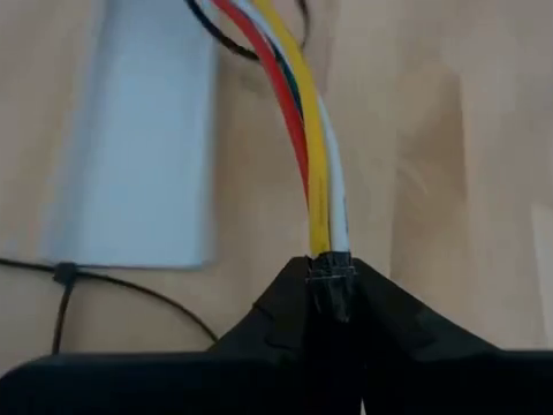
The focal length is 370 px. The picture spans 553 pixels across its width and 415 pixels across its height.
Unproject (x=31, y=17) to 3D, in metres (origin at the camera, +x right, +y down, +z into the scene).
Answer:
(-0.105, -0.081, 0.165)

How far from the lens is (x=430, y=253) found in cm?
17.4

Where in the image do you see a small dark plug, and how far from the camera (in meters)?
(331, 280), 0.088 meters

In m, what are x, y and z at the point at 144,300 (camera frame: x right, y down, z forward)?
(-0.047, 0.033, 0.134)

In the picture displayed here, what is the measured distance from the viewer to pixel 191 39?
18.4 centimetres

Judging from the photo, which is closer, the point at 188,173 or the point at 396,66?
the point at 188,173

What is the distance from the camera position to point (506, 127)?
0.735ft

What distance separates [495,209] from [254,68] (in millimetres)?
148

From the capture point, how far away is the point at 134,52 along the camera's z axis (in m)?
0.172

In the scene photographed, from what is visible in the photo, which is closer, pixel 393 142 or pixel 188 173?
pixel 188 173

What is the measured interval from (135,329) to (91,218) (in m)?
0.044

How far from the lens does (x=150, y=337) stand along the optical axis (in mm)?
130

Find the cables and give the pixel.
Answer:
(317, 151)

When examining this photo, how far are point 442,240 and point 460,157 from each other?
5.5 centimetres

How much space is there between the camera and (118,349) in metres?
0.126

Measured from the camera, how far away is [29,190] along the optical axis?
5.44 inches

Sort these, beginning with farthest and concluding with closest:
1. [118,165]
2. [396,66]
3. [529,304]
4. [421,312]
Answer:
[396,66]
[529,304]
[118,165]
[421,312]

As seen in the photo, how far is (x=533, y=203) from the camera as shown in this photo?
0.675 ft

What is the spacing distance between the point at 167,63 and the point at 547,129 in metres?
0.237
